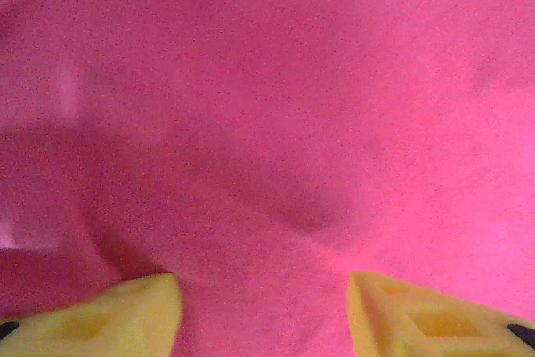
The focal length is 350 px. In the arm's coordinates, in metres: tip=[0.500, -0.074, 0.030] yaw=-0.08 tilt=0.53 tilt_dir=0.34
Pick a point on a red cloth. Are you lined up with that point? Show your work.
Red cloth: at (259, 123)
Going straight down, the gripper lands at: (249, 279)
Offset right in the image ≈ 0.003 m
Offset up in the image ≈ 0.044 m
Image right, in the arm's axes = (cos(yaw), sin(yaw)) = (cos(-0.08), sin(-0.08)) = (0.997, -0.080)
Image up, in the arm's axes = (-sin(yaw), cos(yaw)) = (0.080, 0.997)
Move = offset right × image right + offset up × image up = 0.003 × (0.997, -0.080) + 0.044 × (0.080, 0.997) = (0.007, 0.044) m
New position = tip + move = (0.500, -0.074) + (0.007, 0.044) = (0.507, -0.030) m
Length of the move = √(0.007² + 0.044²) = 0.045 m
Lined up (within 0.02 m)? 0.045 ≥ 0.02, so no
